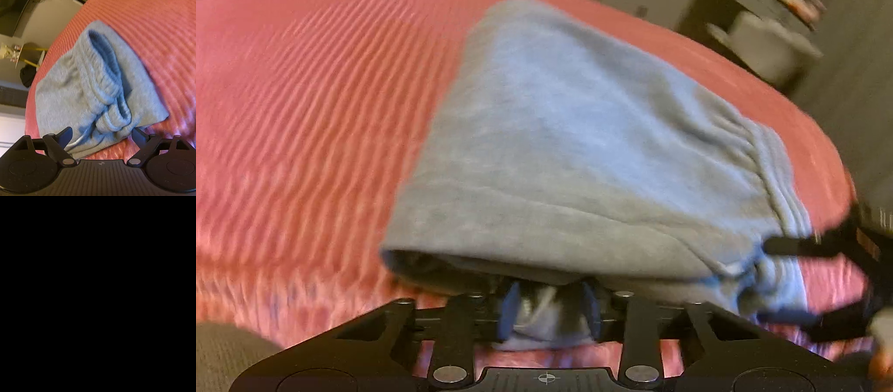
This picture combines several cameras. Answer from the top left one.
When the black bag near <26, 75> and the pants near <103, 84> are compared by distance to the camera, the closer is the pants.
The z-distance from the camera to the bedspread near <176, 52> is 0.127 m.
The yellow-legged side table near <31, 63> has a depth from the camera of 1.520 m.
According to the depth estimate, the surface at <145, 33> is 0.168 m from the camera.
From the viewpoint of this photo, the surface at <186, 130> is 0.106 m away.
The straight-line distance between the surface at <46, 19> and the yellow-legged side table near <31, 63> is 0.737 m.
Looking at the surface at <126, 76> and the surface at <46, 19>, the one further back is the surface at <46, 19>.
